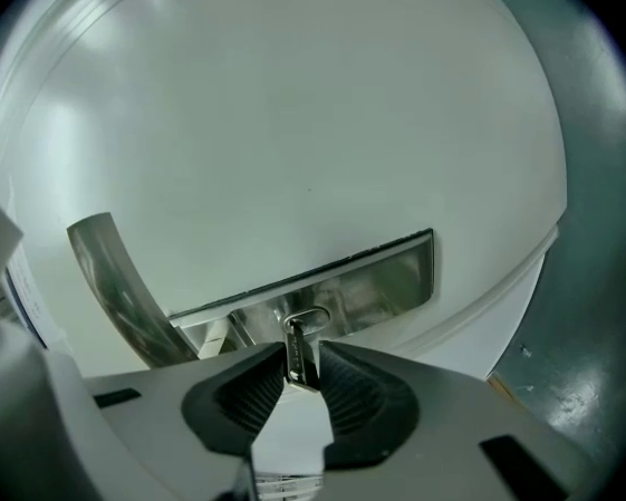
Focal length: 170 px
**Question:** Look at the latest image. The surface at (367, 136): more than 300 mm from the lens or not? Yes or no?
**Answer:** no

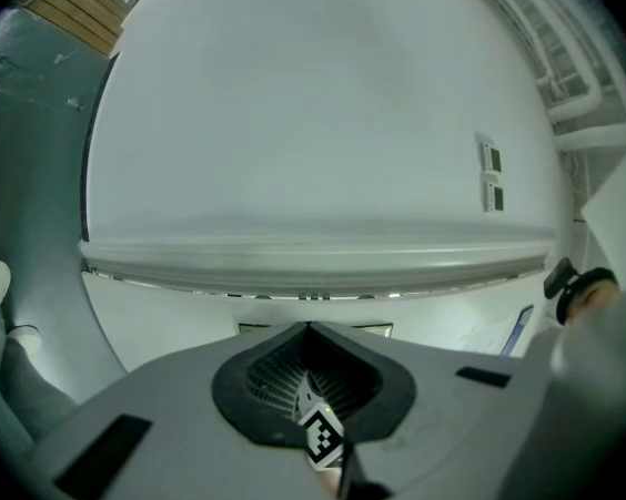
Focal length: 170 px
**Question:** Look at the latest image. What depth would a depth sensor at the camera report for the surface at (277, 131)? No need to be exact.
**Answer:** 287 mm

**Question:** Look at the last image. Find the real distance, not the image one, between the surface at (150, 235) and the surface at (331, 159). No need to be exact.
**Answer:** 475 mm

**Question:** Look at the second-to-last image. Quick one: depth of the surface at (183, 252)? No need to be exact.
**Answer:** 130 mm

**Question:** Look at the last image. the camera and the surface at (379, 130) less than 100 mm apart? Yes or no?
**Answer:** no

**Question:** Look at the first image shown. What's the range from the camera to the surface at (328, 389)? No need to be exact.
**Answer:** 87 mm

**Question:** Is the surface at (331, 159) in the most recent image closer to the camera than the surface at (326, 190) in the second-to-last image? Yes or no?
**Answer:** no

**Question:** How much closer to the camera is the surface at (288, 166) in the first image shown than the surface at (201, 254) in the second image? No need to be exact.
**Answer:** 193 mm

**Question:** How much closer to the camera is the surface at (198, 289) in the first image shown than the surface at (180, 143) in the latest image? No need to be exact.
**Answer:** 143 mm

